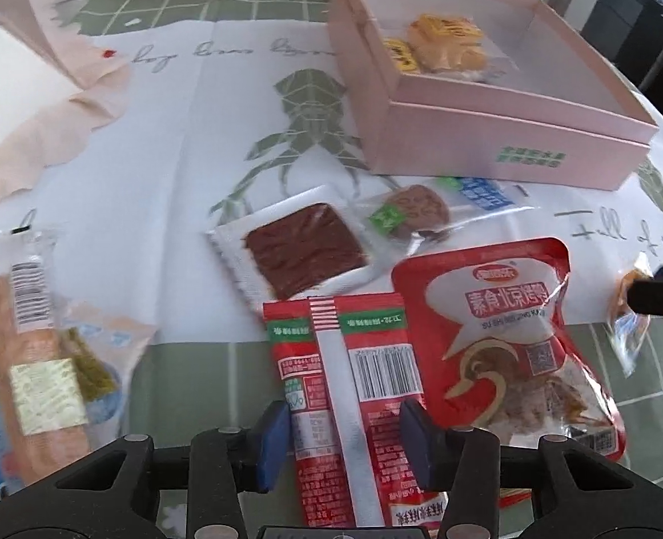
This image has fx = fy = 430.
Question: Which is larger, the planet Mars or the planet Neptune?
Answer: Neptune is larger

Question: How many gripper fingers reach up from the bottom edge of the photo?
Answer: There are two gripper fingers.

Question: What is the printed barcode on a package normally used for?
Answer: Scanning to identify the product

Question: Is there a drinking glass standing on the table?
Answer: No, there isn't.

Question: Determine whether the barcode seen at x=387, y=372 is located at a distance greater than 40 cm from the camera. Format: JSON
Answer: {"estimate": false}

